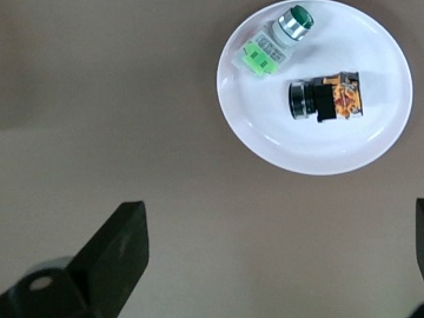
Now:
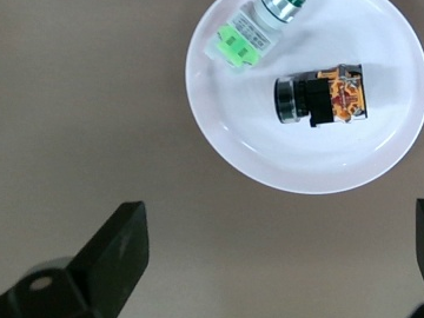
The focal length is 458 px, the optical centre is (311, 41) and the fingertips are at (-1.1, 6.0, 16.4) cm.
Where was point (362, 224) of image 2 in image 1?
[358, 198]
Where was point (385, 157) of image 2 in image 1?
[378, 145]
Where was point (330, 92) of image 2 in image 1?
[333, 95]
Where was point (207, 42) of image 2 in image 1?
[235, 55]
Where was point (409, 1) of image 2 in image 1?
[396, 21]
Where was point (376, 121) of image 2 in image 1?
[370, 117]
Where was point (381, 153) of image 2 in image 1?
[374, 142]
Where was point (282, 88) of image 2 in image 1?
[295, 92]
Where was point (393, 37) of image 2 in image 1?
[384, 50]
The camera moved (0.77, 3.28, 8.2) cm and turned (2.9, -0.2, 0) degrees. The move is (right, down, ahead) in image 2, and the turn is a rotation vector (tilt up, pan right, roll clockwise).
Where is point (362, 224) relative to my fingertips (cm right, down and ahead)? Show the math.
In image 1: (358, 198)
Lens distortion: small
With the camera's turn undone = (358, 198) rotated by (-2.9, 0.2, 0) degrees = (361, 224)
Parallax in x = 361 − 362 = -1 px, too small to triangulate
Depth by eye ≈ 39.7 cm
Right of the camera = (x − centre x) × depth ÷ focal length = (362 − 311) × 39.7 ÷ 458 = 4.4 cm
Down from the camera = (y − centre y) × depth ÷ focal length = (224 − 41) × 39.7 ÷ 458 = 15.9 cm
From the fingertips = (right, down, depth) − fingertips = (4.4, 15.9, 39.7) − (-1.1, 6.0, 16.4) = (5.5, 9.9, 23.3) cm
Between the fingers? no
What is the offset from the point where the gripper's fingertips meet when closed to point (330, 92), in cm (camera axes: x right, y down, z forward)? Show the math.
In image 1: (333, 95)
Lens distortion: small
With the camera's turn undone = (333, 95) rotated by (-2.9, 0.2, 0) degrees = (335, 119)
Parallax in y = 119 − 92 = 27 px
Pixels from centre = 119 − 41 = 78 px
Depth = (focal length × move down − pixels from centre × move ahead) ÷ parallax = (458 × 3.28 − 78 × 8.2) ÷ 27 = (1502.24 − 639.6) ÷ 27 = 862.64 ÷ 27 = 31.9 cm
Right of the camera = (x − centre x) × depth ÷ focal length = (330 − 311) × 31.9 ÷ 458 = 1.3 cm
Down from the camera = (y − centre y) × depth ÷ focal length = (92 − 41) × 31.9 ÷ 458 = 3.6 cm
From the fingertips = (right, down, depth) − fingertips = (1.3, 3.6, 31.9) − (-1.1, 6.0, 16.4) = (2.4, -2.4, 15.5) cm
Between the fingers? no
